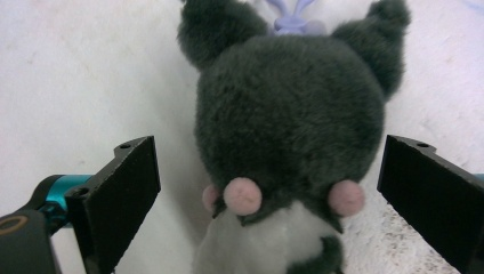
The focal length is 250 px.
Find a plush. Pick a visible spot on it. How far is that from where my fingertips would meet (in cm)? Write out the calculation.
Where the fingertips would meet: pixel (261, 151), depth ≈ 11.2 cm
Plush: pixel (298, 85), depth ≈ 6.7 cm
Ahead = object depth − fingertip depth = 6.7 − 11.2 = -4.5 cm
Right of the fingertips ≈ 0.7 cm
Down from the fingertips ≈ -2.1 cm
Straight-line distance = √(ahead² + right² + down²) = √((-4.5)² + 0.7² + (-2.1)²) = 5.0 cm
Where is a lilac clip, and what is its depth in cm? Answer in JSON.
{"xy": [289, 25], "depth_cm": 10.5}
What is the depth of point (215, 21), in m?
0.09
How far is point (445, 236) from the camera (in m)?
0.06
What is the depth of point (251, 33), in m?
0.09
